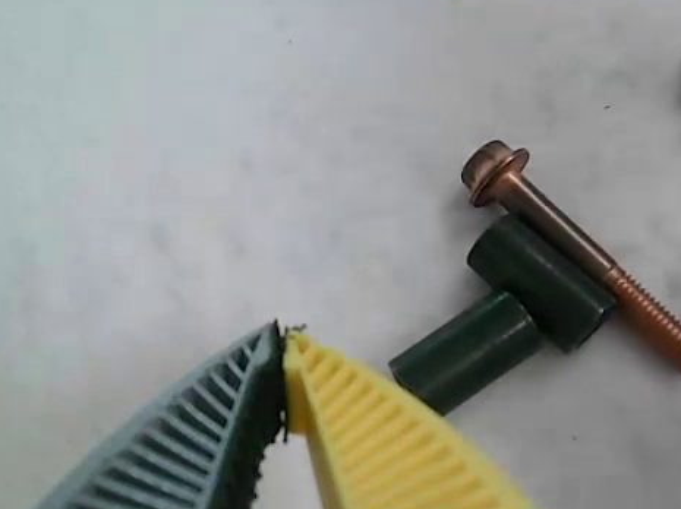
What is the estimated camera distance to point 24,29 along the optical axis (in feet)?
0.86

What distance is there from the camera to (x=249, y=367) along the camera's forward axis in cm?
11.6

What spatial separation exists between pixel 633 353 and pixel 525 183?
0.05m

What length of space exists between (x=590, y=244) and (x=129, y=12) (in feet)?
0.62

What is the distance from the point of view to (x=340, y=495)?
91mm

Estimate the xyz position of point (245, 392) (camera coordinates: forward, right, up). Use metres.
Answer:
(0.111, -0.016, -0.023)

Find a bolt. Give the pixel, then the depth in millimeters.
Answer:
[582, 259], 179 millimeters

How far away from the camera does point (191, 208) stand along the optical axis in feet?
0.71

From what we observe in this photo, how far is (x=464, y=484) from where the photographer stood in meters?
0.09

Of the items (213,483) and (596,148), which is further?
(596,148)

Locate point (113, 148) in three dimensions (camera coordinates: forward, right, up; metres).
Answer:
(0.229, -0.080, 0.037)

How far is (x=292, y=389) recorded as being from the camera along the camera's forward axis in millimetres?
121

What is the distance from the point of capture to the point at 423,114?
0.705 ft

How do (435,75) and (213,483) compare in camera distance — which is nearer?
(213,483)

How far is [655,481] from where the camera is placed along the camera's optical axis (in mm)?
164

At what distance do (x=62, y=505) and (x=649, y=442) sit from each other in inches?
5.48

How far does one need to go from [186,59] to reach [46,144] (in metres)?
0.06
